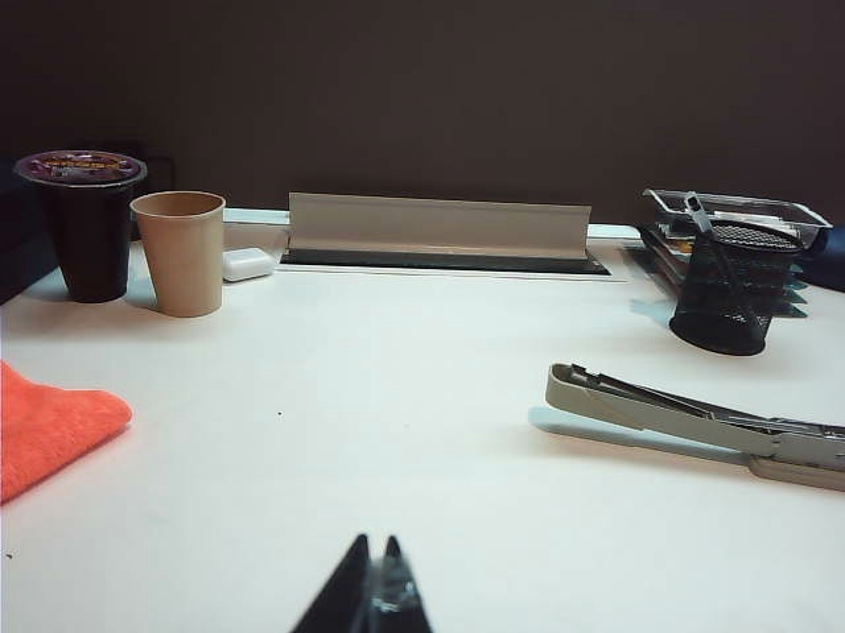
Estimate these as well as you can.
How far forward of the tool tip is the orange cloth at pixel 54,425, along the tool axis?
20.6 centimeters
The stapler at pixel 794,451: how far in front of the fingers, along the direction the hand points?
22.9 centimeters
Does the end effector need a leftward or rightward shift to align with the stapler at pixel 794,451?
right
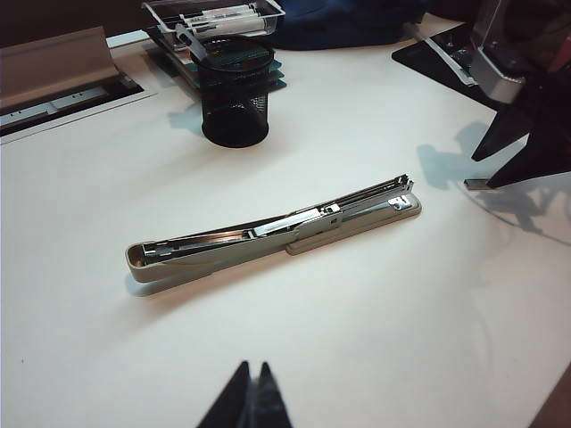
How far forward of the tool tip is the stapler at pixel 199,254, along the tool axis?
21.1 centimeters
Does the end effector need a leftward or rightward shift to align with the stapler at pixel 199,254?
left
